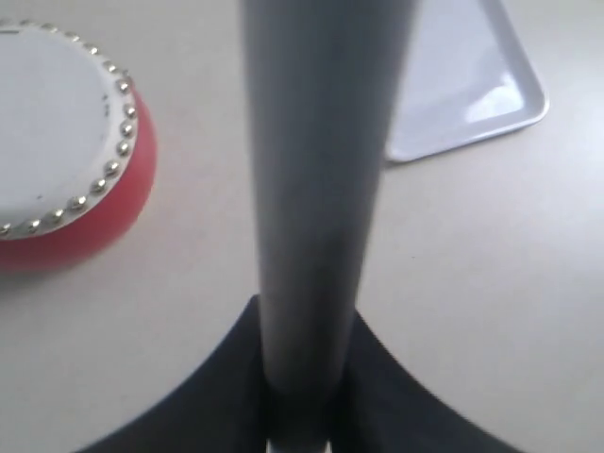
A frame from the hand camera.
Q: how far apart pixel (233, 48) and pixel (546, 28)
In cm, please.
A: 34cm.
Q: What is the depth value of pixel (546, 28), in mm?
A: 498mm.
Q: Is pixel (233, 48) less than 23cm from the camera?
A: No.
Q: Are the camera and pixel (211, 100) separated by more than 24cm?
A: Yes.
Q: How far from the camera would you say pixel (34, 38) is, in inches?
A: 10in.
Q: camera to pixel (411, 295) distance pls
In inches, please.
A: 15in.
